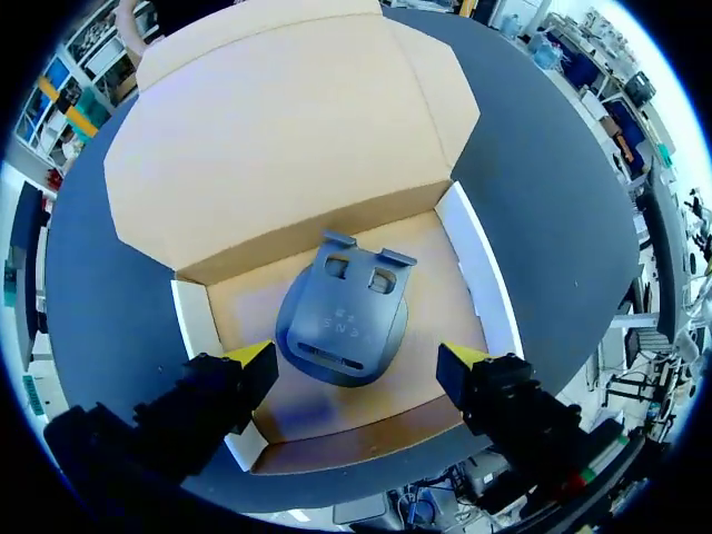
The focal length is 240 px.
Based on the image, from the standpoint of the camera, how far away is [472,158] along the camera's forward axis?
0.599 feet

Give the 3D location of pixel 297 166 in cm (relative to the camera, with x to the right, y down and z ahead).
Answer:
(-3.1, -4.9, 11.3)

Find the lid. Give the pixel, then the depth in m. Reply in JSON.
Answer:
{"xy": [278, 122], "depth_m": 0.104}

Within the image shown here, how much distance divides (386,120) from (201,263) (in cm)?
13.5

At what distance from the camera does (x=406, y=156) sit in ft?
0.401

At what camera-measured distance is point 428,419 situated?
12.3cm

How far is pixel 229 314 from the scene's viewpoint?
14.8cm

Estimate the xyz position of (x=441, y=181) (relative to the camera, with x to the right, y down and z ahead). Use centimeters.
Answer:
(5.1, -4.9, 13.2)

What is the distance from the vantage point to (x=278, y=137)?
0.349 ft

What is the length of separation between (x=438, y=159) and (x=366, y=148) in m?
0.045

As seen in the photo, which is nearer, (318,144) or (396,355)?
(318,144)

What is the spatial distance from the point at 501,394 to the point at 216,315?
176 mm

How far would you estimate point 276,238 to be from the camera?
5.07 inches

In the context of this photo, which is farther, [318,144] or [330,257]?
[330,257]

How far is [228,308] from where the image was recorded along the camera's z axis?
5.87 inches

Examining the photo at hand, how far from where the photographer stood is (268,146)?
107 millimetres

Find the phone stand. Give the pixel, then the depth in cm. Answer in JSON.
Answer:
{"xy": [343, 316], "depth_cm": 13.0}

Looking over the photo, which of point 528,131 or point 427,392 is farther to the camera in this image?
point 528,131

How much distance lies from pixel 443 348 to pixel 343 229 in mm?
93
